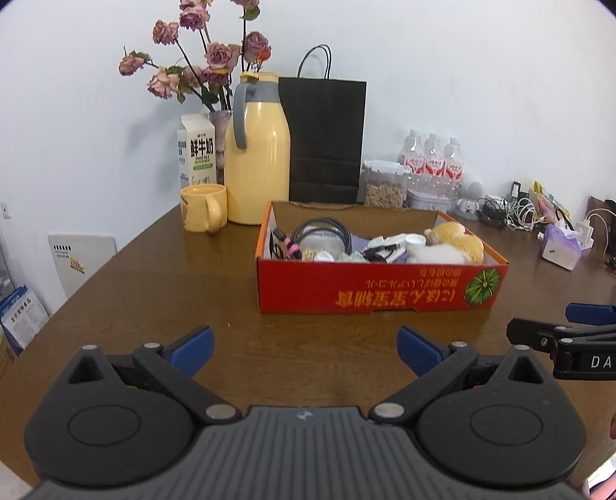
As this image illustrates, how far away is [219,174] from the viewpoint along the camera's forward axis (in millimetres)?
664

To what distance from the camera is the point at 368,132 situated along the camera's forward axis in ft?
2.413

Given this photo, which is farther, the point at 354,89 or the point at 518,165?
the point at 518,165

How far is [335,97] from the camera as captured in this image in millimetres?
600

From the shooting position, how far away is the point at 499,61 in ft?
1.943

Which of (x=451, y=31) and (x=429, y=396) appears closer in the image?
(x=429, y=396)

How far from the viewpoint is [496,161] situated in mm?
743

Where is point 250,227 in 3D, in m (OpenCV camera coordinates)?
(-0.113, -0.060, 0.570)

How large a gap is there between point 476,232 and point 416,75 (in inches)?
18.41

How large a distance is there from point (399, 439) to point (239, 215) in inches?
22.17

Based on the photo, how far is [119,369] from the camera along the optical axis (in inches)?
3.07

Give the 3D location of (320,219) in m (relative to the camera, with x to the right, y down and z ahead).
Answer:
(0.021, -0.057, 0.427)

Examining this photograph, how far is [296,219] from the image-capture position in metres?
0.512

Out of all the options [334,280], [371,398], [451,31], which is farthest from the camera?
[451,31]

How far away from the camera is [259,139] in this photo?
1.682 feet

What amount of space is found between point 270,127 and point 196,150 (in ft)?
0.638

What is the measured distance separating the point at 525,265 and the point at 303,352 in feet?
1.716
